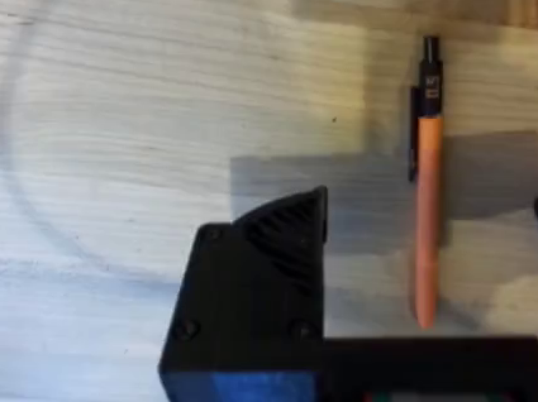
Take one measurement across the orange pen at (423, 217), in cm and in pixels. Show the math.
True size ≈ 14.2 cm
Opposite edges: (420, 325), (429, 37)
Size in pixels = √((429 - 420)² + (325 - 37)²) = 288 px
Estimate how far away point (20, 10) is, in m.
0.191
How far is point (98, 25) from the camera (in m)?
0.194
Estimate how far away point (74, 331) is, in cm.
24.0
